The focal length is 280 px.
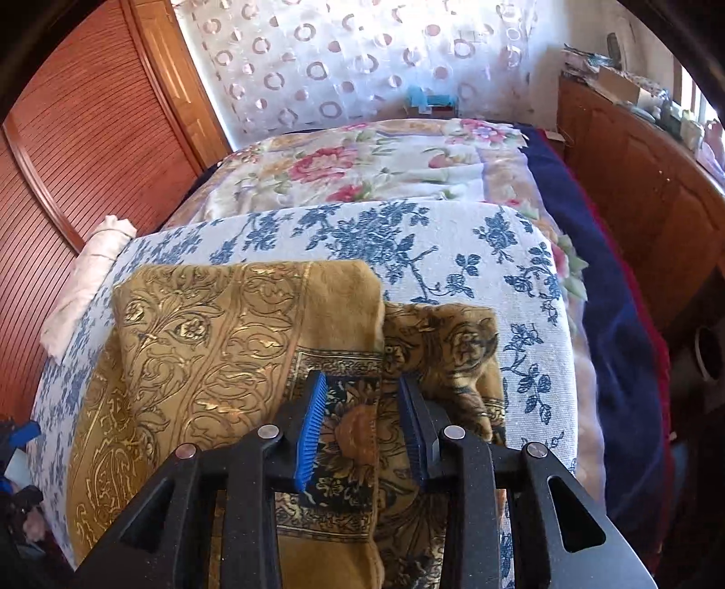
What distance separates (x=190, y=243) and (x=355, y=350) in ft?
0.785

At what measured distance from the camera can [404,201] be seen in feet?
0.701

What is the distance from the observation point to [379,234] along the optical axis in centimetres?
19.6

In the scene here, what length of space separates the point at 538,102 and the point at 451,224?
1836mm

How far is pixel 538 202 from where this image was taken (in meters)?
0.559

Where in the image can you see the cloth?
(218, 326)

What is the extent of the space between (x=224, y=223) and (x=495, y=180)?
26.68 inches

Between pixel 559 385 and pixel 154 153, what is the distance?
52.36 inches

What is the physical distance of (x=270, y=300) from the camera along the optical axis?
147 mm

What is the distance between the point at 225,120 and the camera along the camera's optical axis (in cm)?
162.9

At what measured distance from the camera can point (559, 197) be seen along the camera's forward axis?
55.9cm

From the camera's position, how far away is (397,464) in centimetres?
10.3

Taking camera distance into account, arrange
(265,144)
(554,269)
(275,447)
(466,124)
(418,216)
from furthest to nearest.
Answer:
1. (265,144)
2. (466,124)
3. (418,216)
4. (554,269)
5. (275,447)

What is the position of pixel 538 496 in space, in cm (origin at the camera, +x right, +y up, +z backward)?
(4.4, -4.7, -4.8)

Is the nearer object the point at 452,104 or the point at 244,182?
the point at 244,182

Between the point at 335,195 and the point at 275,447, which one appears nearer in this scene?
the point at 275,447

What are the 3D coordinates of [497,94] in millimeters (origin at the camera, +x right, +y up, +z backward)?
(810, 1285, -1183)

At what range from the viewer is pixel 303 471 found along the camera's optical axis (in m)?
0.067
